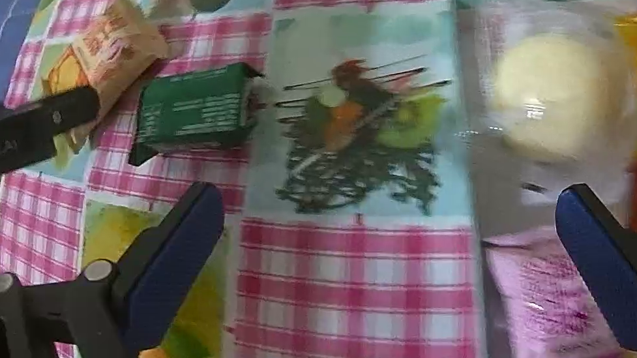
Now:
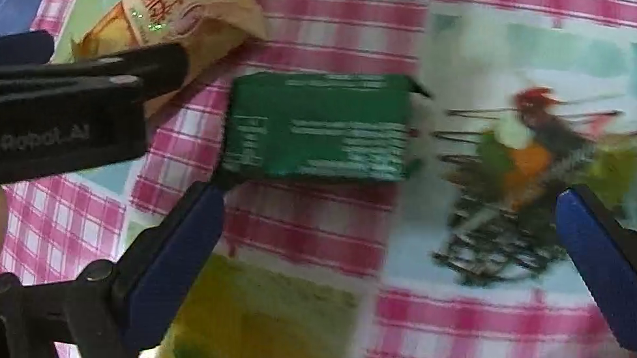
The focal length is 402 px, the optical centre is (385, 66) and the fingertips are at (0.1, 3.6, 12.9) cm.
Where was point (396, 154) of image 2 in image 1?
[231, 113]
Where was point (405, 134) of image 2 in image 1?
[238, 101]
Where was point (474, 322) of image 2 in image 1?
[310, 242]
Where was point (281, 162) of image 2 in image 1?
[167, 130]
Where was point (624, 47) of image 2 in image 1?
[430, 17]
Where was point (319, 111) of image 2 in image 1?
[187, 94]
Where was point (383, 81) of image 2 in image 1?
[226, 68]
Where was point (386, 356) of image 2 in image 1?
[251, 273]
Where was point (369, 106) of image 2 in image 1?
[217, 85]
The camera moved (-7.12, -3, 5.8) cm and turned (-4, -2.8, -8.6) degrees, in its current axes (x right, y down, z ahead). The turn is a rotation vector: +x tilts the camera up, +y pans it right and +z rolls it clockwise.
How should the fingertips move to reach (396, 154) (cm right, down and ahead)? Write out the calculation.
Match in image 1: (231, 113)
Lens distortion: too large to triangulate
Depth by eye ≈ 13.1 cm
Right of the camera = (x - centre x) · depth / focal length = (396 - 385) · 13.1 / 402 = 0.4 cm
Down from the camera = (y - centre y) · depth / focal length = (154 - 66) · 13.1 / 402 = 2.9 cm
From the fingertips = (right, down, depth) - fingertips = (0.4, 2.9, 13.1) - (0.1, 3.6, 12.9) = (0.3, -0.7, 0.2) cm
Between the fingers? yes
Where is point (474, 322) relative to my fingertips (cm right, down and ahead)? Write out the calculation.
Match in image 1: (310, 242)
Lens distortion: too large to triangulate
Depth by eye ≈ 12.6 cm
Right of the camera ≈ 3.4 cm
Down from the camera ≈ 9.6 cm
From the fingertips = (right, down, depth) - fingertips = (3.4, 9.6, 12.6) - (0.1, 3.6, 12.9) = (3.3, 6.0, -0.3) cm
Between the fingers? no
